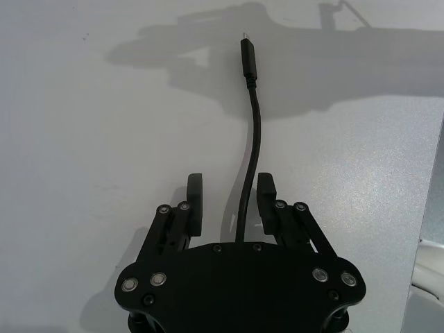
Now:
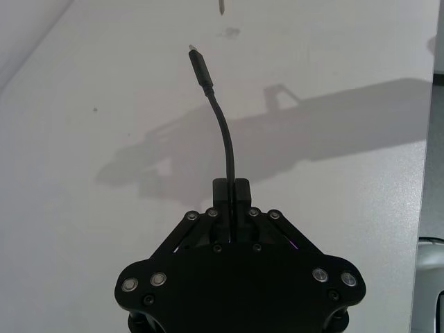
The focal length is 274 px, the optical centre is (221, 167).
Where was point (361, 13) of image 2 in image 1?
out of view
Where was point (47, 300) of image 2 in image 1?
out of view
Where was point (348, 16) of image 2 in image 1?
out of view
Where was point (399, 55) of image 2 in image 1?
[433, 20]
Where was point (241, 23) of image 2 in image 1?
out of view
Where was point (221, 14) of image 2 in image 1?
out of view
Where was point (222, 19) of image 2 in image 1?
out of view
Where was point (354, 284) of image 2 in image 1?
on the gripper
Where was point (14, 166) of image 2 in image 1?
out of view
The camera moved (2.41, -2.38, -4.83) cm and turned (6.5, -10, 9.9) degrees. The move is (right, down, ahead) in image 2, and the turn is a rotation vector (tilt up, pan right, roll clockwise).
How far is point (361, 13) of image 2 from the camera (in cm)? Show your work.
Match in image 1: out of view, so can't triangulate
Estimated depth: about 29.0 cm
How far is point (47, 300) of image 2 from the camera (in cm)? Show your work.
Match in image 1: out of view, so can't triangulate
Estimated depth: about 24.4 cm
